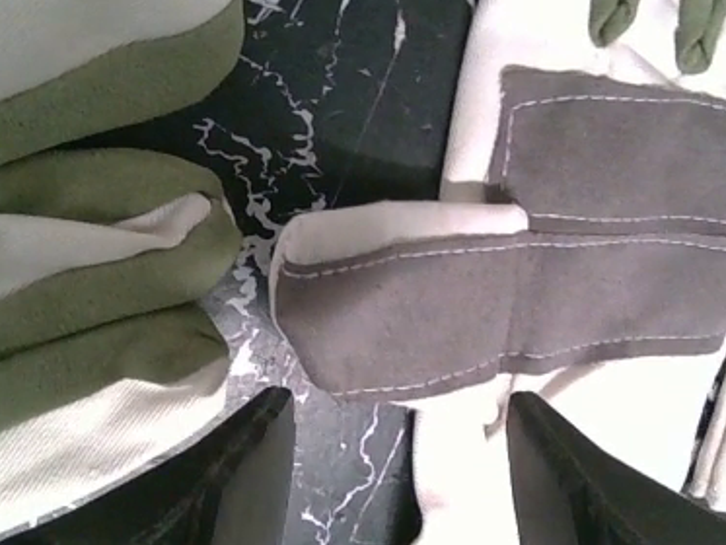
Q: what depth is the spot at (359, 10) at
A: 6.0 inches
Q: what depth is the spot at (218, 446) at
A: 4.3 inches
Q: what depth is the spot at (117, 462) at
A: 5.8 inches
